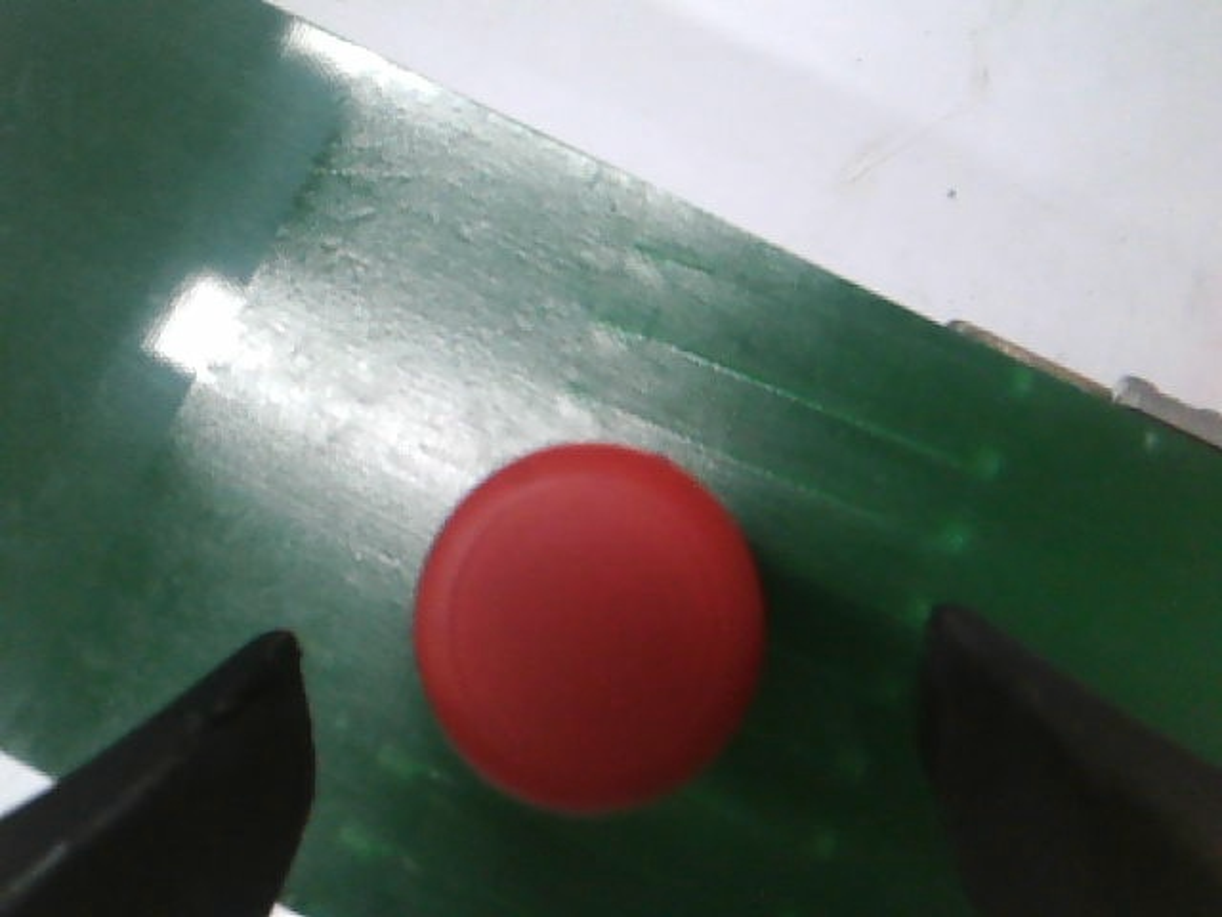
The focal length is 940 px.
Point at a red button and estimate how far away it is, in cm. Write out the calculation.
Pixel: (592, 602)
Opposite edges: (510, 466), (670, 787)
Span in the image = sqrt((670 - 510)^2 + (787 - 466)^2) = 359 px
True span ≈ 4.6 cm
Depth = focal length * true span / span in the image = 940 * 4.6 / 359 = 12.0 cm
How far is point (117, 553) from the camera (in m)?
0.18
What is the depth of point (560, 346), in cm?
18.0
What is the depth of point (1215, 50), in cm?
25.8
